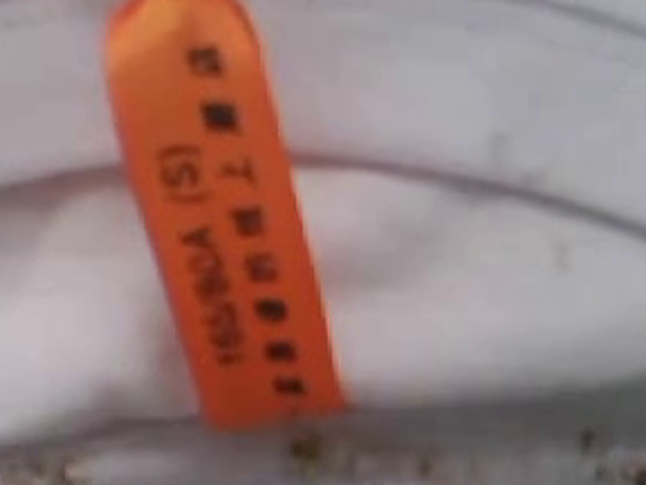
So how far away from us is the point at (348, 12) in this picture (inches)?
4.4 in
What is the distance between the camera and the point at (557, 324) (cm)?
12.0 cm
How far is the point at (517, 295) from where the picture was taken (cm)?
12.0 cm
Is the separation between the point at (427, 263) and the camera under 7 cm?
no
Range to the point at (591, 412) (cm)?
12.5 cm
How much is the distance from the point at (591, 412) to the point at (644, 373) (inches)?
0.3 in
